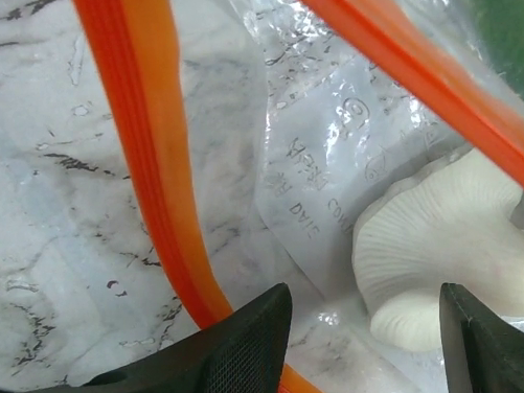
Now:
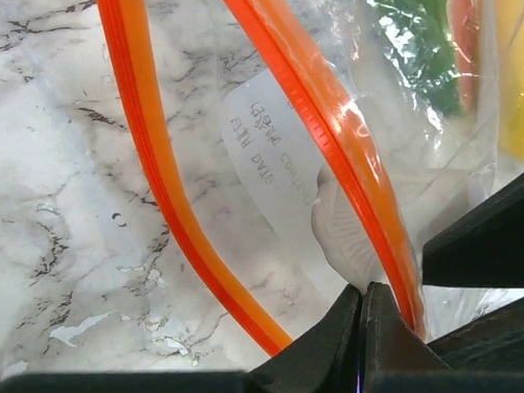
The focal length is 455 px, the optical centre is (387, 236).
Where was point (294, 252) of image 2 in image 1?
[341, 301]
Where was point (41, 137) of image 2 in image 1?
out of view
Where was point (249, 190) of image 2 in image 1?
[283, 235]
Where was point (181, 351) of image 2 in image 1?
out of view
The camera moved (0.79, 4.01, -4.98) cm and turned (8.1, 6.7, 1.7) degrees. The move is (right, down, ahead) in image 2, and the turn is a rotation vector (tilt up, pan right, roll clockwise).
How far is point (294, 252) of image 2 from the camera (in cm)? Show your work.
In image 1: (341, 301)
Lens distortion: small
With the camera's turn undone = (341, 301) rotated by (-8.1, -6.7, -1.7) degrees = (287, 373)
Parallax in y = 373 - 252 = 121 px
Pixels from centre = 373 - 236 = 137 px
Depth = (focal length × move down - pixels from centre × move ahead) / parallax = (455 × 4.01 - 137 × (-4.98)) / 121 = (1824.55 - (-682.26)) / 121 = 2506.81 / 121 = 20.7 cm
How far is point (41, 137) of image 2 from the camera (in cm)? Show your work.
In image 1: out of view, so can't triangulate
Depth by eye ≈ 14.5 cm
